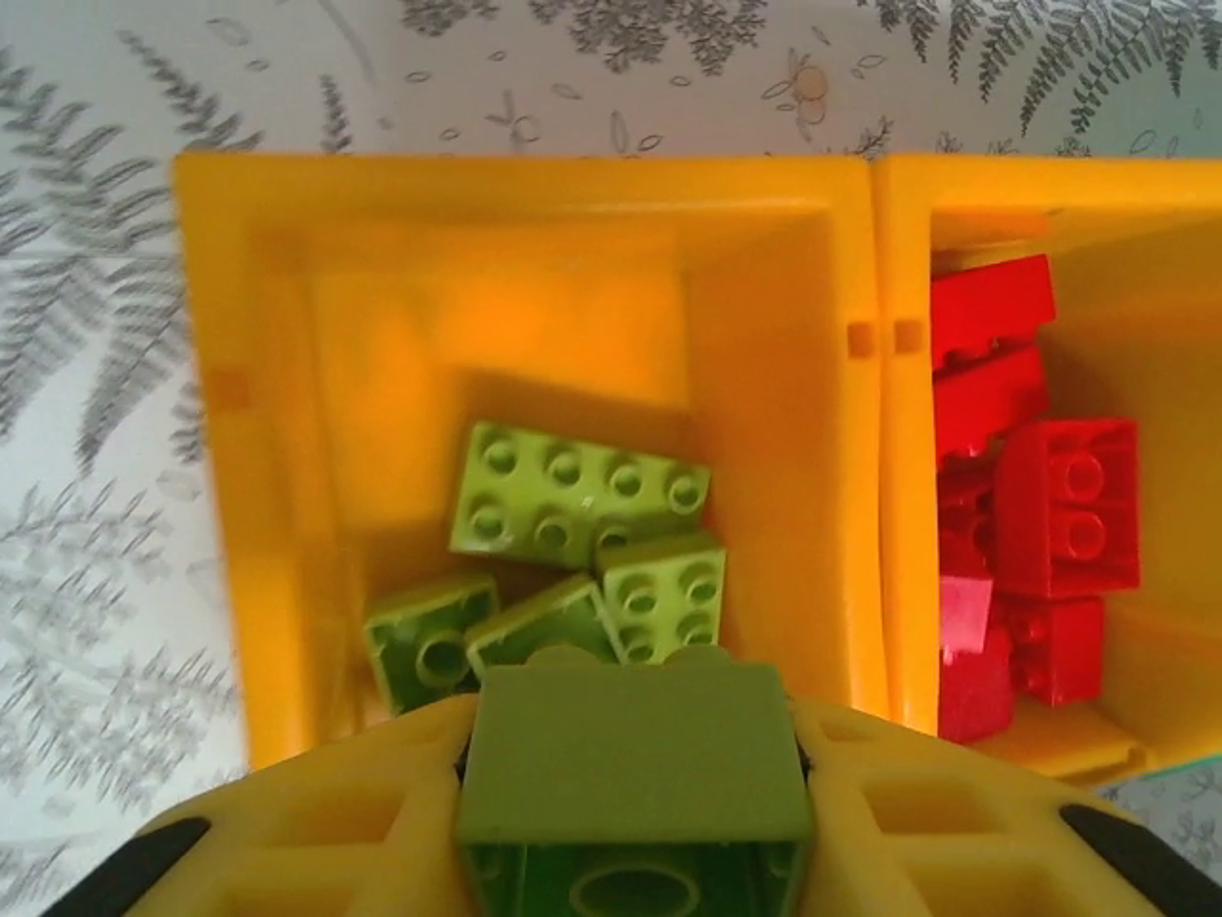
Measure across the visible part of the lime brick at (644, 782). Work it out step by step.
True size ≈ 3.2 cm
Edge pixels: (461, 782), (806, 782)
Apparent size = 806 - 461 = 345 px
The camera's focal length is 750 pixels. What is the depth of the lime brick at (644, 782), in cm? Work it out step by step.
Depth = focal length × true size / apparent size = 750 × 3.2 / 345 = 7.0 cm
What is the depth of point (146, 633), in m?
0.183
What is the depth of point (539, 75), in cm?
19.7
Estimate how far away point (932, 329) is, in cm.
19.7
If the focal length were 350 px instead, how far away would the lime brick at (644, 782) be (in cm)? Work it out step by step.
Depth = focal length × true size / apparent size = 350 × 3.2 / 345 = 3.2 cm
